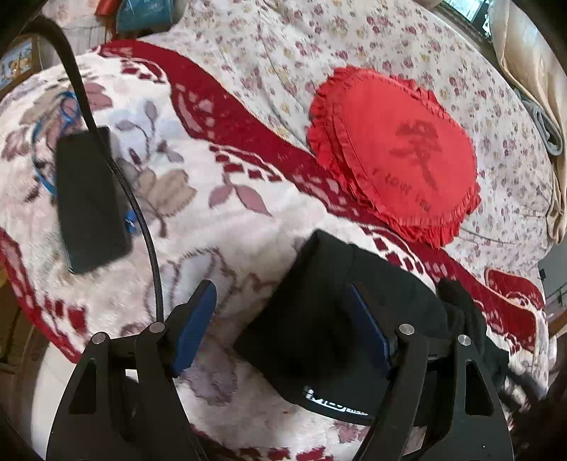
### depth check: the white-lettered label at pixel (335, 407) vs the round red frilled cushion at pixel (393, 152), which is farther
the round red frilled cushion

### please estimate depth for the point at (357, 51)
0.372 m

### How far away from the viewer does the point at (155, 373) sit?
0.050 m

### Estimate how far the white-lettered label at pixel (335, 407) lies from the round red frilled cushion at pixel (393, 152) in the physical scene.
0.360 m

